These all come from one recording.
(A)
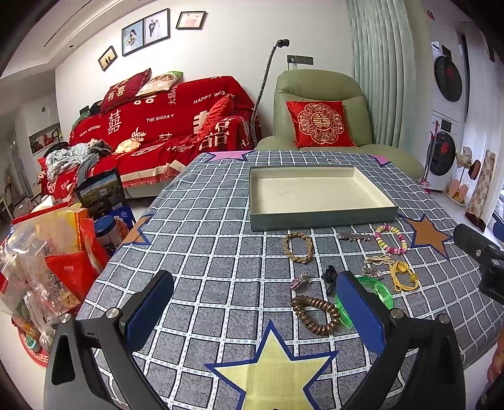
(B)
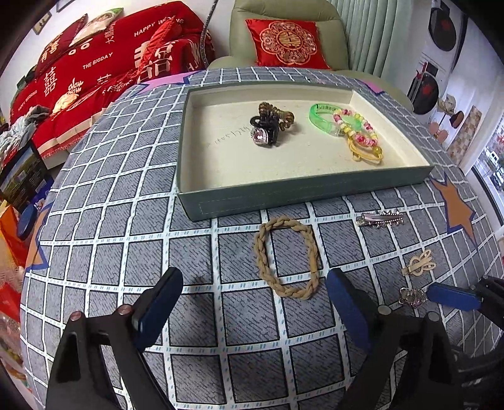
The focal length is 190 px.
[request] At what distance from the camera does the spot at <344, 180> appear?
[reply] 14.5 centimeters
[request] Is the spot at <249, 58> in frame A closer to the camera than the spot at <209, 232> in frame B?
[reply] no
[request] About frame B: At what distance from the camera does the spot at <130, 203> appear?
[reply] 15.9 centimeters
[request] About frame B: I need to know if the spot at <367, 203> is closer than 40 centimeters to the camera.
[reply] yes
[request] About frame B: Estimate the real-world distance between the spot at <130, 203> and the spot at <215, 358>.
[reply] 15.2 centimeters
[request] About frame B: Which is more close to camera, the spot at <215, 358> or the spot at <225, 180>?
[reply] the spot at <215, 358>
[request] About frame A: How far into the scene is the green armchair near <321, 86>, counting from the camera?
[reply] 117.7 centimeters
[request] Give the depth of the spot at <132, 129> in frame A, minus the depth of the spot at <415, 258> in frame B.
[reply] 141.3 centimeters
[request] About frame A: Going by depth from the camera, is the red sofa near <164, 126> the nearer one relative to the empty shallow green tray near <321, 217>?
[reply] no
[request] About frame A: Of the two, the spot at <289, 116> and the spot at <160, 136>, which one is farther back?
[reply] the spot at <160, 136>
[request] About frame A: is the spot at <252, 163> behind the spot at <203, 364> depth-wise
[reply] yes
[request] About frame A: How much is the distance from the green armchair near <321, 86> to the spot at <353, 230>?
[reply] 137.1 centimeters
